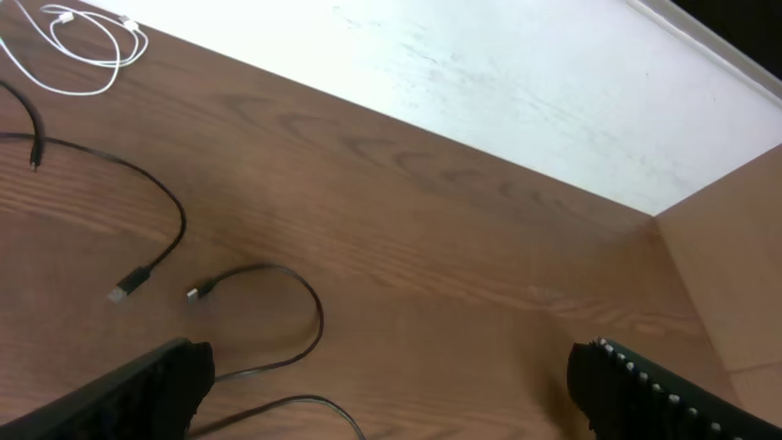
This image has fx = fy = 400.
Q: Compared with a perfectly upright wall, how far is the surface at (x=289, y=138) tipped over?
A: 90 degrees
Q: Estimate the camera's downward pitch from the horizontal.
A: 48 degrees
